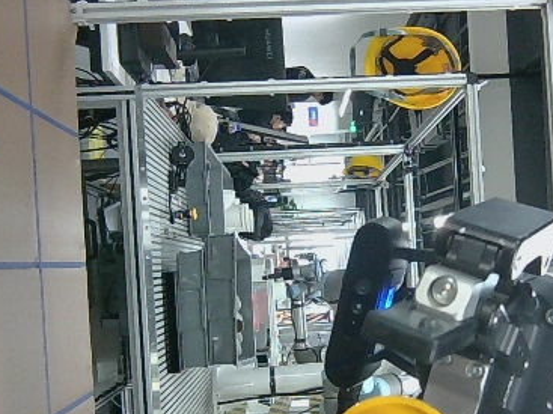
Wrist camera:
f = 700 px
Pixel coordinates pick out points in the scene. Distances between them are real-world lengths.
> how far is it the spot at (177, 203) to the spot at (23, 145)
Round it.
Somewhere around 1.4 m.
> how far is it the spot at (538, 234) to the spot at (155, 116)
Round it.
Somewhere around 2.1 m.
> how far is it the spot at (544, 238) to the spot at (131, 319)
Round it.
Somewhere around 1.8 m.
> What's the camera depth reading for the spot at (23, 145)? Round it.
Its depth is about 1.1 m.
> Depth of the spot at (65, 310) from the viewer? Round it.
Roughly 1.2 m.
